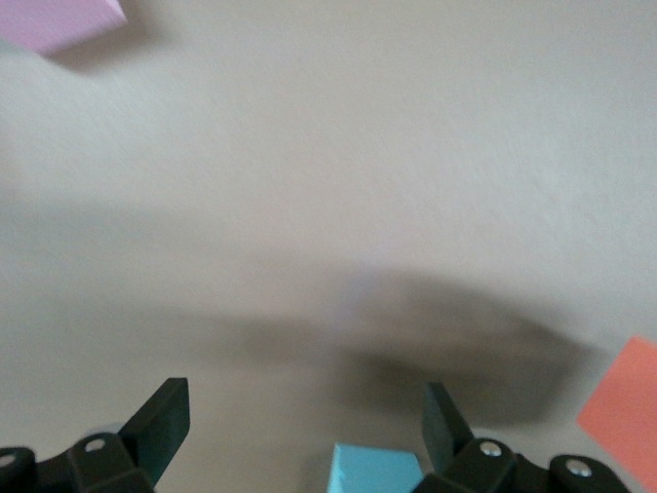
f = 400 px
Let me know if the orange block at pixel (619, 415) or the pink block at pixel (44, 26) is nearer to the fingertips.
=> orange block
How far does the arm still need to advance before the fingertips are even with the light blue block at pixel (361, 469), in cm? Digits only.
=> 8.8
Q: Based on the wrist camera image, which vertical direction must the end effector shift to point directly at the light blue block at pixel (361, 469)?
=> down
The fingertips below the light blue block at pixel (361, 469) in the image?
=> no
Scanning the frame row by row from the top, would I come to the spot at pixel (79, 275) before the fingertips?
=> yes
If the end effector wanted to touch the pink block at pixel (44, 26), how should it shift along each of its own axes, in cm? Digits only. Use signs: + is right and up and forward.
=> (-15.3, 18.4, 7.7)
